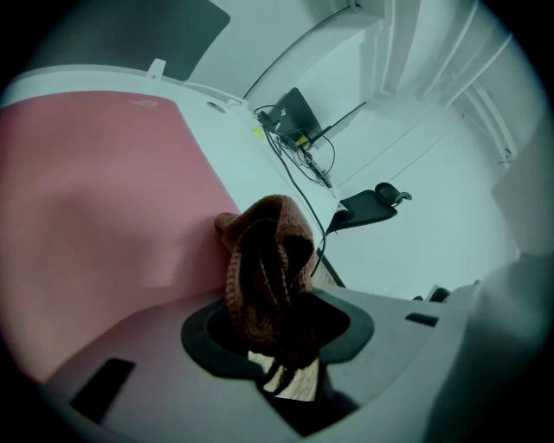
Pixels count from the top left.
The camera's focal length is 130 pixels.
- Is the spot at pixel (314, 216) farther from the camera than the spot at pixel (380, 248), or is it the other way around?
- That's the spot at pixel (380, 248).
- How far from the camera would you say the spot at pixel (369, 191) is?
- It's about 0.935 m away.
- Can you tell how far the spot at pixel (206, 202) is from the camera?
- Estimated at 0.128 m.
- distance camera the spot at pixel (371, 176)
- Roughly 1.254 m from the viewpoint.
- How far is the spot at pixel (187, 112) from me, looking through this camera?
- 0.188 m.
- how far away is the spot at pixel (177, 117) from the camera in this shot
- About 0.156 m.
